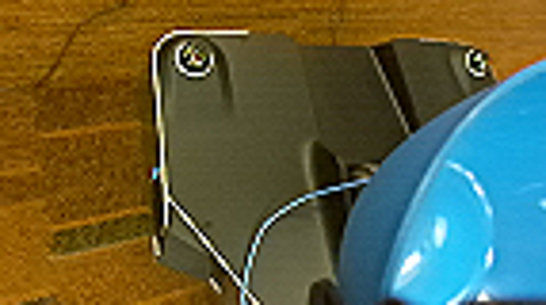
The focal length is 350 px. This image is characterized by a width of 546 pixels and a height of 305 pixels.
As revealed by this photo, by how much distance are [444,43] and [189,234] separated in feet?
1.882

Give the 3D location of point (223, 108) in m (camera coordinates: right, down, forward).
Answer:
(-0.067, -0.059, 0.466)

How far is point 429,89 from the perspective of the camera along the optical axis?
0.596 meters

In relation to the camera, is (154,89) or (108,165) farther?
(108,165)

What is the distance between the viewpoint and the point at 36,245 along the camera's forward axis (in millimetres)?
650

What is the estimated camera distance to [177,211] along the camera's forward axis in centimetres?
40.4

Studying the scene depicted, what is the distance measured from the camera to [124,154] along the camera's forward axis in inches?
28.31

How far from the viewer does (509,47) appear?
1149 mm

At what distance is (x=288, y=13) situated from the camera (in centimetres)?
91.3

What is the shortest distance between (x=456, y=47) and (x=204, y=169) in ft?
1.765

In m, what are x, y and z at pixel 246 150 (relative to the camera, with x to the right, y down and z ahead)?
(-0.035, -0.003, 0.455)

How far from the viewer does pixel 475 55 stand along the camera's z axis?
2.174 feet

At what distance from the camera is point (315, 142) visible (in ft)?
1.593

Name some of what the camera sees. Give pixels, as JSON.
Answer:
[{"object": "blue bowl", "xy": [479, 203]}]

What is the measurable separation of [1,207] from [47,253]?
118 mm

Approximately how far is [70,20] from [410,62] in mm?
702

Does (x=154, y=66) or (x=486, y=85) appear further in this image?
(x=486, y=85)
